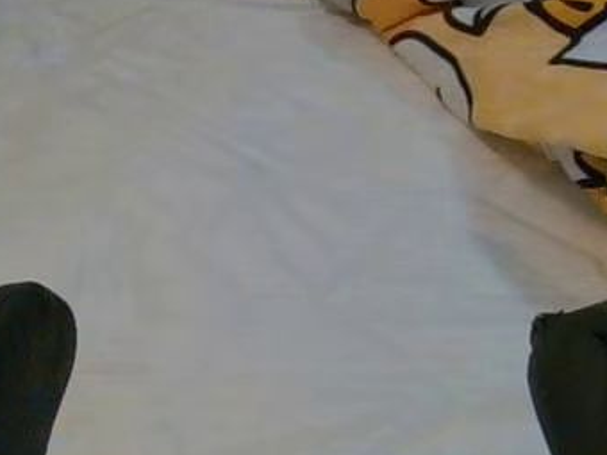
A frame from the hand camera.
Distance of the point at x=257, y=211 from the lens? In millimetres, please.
480
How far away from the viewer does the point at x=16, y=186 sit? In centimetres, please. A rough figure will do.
60
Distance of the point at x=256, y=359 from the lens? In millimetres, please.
390
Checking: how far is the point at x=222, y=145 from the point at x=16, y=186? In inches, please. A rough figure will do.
7
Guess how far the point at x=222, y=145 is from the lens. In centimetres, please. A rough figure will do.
55
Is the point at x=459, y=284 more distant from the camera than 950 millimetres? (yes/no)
No.
